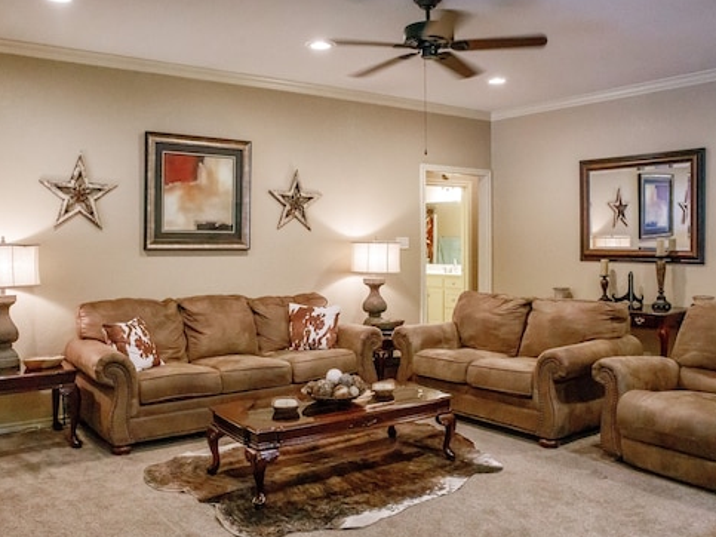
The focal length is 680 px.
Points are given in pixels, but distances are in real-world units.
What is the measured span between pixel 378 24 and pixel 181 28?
1239mm

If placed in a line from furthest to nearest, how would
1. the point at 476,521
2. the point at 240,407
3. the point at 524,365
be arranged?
the point at 524,365 > the point at 240,407 > the point at 476,521

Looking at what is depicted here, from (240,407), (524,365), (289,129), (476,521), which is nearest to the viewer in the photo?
(476,521)

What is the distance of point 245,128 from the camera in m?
5.56

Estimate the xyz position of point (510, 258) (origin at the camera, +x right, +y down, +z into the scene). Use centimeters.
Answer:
(159, -10, 707)

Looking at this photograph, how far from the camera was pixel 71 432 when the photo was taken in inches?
168

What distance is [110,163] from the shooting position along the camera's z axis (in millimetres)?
4949

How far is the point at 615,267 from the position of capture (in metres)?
6.20

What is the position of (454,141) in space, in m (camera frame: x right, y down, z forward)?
(0.97, -1.28, 6.88)

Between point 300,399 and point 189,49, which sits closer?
point 300,399

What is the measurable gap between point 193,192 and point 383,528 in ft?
10.5

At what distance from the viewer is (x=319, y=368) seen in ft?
16.0

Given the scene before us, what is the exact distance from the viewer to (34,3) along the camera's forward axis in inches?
150

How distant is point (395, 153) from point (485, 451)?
10.5ft

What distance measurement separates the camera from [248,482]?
3601 millimetres

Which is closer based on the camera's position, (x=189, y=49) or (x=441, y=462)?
(x=441, y=462)

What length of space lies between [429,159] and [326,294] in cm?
176

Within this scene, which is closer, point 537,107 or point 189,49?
point 189,49

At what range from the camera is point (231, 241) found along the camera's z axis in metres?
5.49

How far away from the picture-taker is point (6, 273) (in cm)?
416

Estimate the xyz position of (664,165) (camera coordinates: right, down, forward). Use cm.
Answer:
(261, -87, 582)

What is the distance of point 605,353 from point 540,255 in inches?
96.1

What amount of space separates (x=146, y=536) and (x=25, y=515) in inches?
26.8
